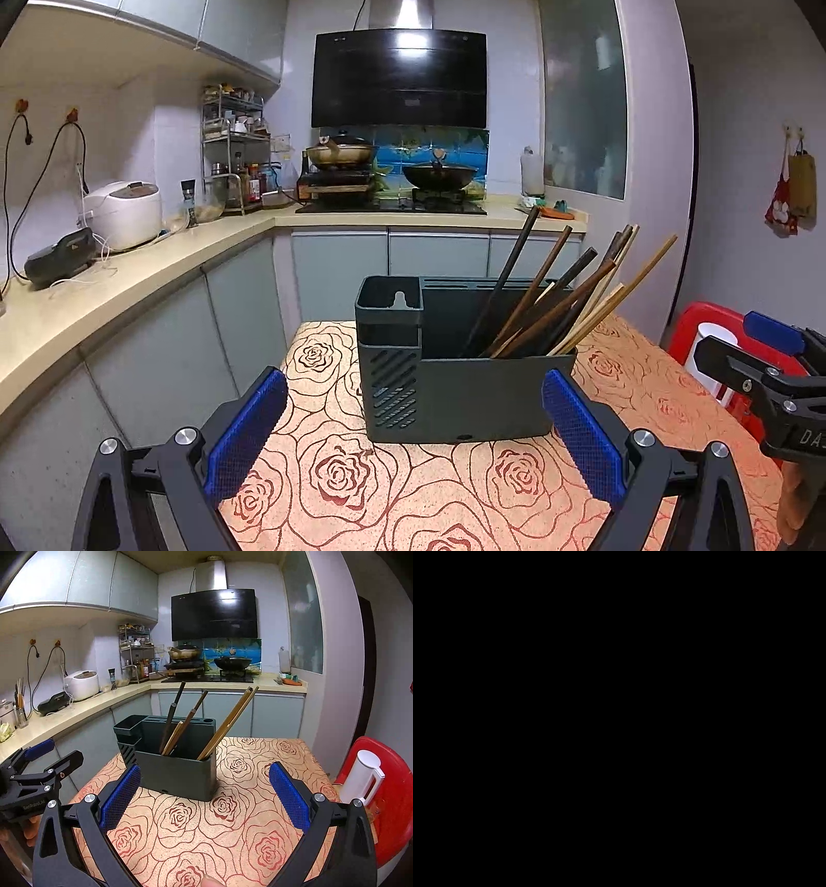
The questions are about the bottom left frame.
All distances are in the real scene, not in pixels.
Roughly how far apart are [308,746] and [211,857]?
0.948 meters

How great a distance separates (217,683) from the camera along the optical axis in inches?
43.42

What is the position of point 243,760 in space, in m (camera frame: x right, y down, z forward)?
(0.111, 0.117, 0.446)

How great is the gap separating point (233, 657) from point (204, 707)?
45.4 cm

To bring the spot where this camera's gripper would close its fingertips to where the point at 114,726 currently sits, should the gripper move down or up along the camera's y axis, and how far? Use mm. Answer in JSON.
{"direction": "up", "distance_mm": 23}

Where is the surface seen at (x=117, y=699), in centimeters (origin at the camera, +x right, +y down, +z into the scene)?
(-54.4, -13.3, 87.9)

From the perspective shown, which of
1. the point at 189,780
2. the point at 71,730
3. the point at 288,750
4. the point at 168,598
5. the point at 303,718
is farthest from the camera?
the point at 168,598

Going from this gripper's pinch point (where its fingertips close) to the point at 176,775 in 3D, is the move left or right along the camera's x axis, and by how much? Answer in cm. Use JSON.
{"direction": "left", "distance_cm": 5.8}

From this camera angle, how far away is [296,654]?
1.145 metres

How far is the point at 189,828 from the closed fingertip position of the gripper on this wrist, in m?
0.207

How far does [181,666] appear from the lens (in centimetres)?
126.0

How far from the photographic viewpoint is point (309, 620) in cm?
73.1

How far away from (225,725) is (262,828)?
0.690ft

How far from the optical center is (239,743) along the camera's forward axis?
21.12 inches

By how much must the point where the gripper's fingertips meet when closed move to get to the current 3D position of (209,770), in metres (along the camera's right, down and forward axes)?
(0.007, 0.054, 0.151)

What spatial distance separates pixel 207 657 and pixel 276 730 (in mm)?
1009

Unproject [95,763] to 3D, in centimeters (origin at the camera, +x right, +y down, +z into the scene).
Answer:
(-61.8, 24.5, 72.0)

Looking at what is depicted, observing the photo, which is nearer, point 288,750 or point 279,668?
point 288,750

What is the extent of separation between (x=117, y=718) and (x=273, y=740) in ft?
2.912

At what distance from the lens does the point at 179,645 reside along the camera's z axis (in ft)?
5.189

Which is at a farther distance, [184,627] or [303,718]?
[184,627]

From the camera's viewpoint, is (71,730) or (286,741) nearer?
(286,741)

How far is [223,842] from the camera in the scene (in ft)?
0.714

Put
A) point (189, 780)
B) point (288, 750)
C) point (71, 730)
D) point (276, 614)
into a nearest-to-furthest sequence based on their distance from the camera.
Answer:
point (189, 780) → point (288, 750) → point (71, 730) → point (276, 614)

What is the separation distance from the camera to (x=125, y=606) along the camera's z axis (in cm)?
98.4

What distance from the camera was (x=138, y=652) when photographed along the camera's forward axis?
139.2 centimetres

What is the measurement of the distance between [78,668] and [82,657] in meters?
0.104
